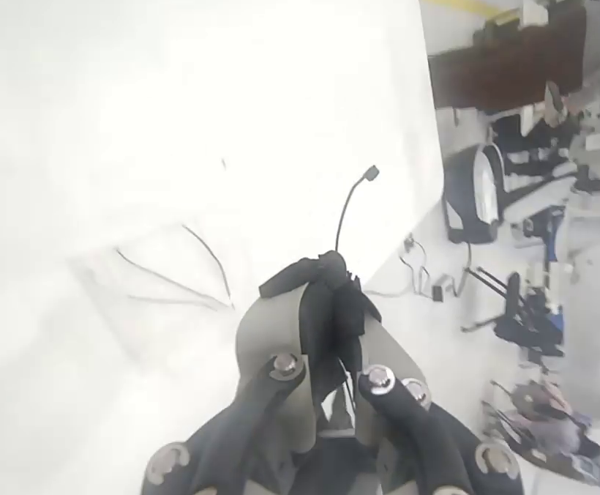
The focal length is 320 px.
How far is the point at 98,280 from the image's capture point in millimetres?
231

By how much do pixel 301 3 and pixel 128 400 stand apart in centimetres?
41.4

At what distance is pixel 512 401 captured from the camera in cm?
330.0

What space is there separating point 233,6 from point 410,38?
15.25 inches

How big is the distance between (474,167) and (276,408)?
2514 millimetres

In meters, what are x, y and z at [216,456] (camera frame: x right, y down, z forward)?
(-0.018, 0.046, 0.067)

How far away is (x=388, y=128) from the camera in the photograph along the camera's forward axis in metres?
0.521

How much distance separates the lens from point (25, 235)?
0.686ft

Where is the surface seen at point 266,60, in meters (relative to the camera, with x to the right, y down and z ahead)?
(-0.027, -0.173, 0.350)

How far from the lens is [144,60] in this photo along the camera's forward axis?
0.875 ft

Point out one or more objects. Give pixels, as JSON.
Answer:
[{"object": "thin black zip tie", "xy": [372, 173]}]

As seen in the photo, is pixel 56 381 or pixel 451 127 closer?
pixel 56 381

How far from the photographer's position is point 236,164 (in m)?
0.316

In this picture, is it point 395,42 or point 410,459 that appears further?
point 395,42

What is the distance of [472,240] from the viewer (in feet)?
8.058

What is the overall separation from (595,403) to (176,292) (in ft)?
2.187

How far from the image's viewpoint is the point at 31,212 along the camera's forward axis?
0.696 ft

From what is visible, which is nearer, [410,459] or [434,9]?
[410,459]
